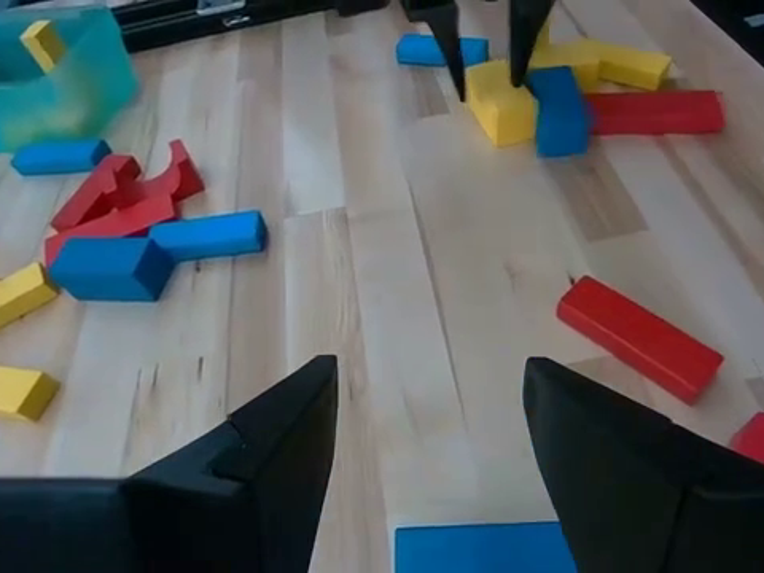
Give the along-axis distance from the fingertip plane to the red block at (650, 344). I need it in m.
0.125 metres.

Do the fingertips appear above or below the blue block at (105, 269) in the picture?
Below.

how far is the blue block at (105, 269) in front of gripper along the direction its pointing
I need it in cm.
19.5 centimetres.

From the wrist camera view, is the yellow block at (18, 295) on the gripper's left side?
Yes.

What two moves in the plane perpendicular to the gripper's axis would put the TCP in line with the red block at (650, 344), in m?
Right by 0.114 metres, then down by 0.052 metres.

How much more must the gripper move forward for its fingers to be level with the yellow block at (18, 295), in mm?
206 millimetres.

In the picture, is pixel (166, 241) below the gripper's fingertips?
No.

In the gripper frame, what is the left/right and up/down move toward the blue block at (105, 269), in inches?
Left by 7.1 inches, then down by 1.5 inches.

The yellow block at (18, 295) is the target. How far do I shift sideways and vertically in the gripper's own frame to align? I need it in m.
Left by 0.246 metres, then down by 0.057 metres.

